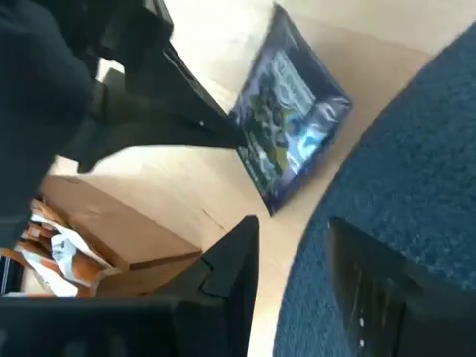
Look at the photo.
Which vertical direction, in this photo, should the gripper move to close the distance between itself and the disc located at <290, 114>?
Up
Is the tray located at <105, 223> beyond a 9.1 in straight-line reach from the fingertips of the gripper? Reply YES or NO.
NO
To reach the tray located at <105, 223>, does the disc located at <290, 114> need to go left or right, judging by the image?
Left
